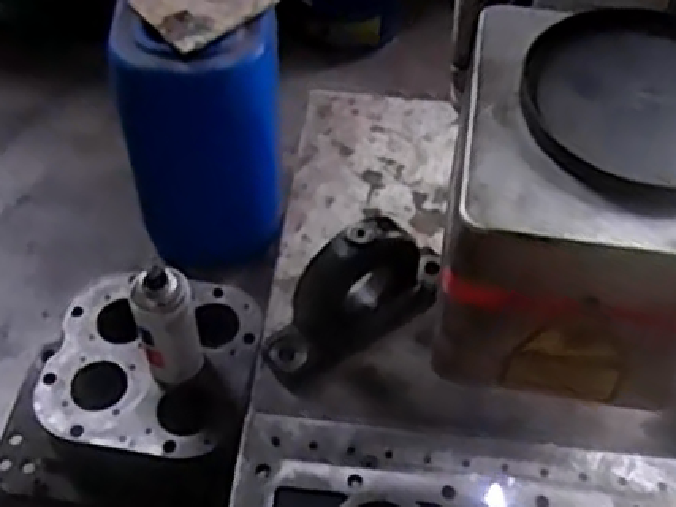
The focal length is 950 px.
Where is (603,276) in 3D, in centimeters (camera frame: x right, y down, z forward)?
(8.8, 0.8, 31.4)

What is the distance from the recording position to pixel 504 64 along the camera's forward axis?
0.361 m

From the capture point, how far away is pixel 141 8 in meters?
1.409

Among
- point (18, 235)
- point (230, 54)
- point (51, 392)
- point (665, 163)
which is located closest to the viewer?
point (665, 163)

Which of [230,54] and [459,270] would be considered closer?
[459,270]

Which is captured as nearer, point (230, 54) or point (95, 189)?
point (230, 54)

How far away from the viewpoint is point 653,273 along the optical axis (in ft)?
1.016

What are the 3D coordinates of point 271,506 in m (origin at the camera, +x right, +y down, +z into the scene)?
(-0.040, 0.151, 0.566)

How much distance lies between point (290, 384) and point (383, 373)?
0.213ft

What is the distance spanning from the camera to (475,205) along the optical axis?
31.4 cm

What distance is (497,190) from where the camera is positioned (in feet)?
1.043

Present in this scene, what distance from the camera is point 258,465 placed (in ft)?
1.935

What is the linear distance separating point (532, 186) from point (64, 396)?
785mm

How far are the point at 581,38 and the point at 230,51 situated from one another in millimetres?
1079

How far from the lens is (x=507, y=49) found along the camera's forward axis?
14.38 inches

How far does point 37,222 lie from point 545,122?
152.0 cm

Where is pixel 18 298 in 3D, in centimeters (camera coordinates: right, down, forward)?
(-56.2, 8.0, 167.2)

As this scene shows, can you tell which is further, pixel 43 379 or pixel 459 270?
pixel 43 379

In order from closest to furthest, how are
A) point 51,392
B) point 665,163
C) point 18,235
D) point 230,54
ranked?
point 665,163 → point 51,392 → point 230,54 → point 18,235

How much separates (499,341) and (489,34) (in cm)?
11.9

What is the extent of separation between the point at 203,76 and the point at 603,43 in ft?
3.560

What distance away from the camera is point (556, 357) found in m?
0.354

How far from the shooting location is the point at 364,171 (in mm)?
785
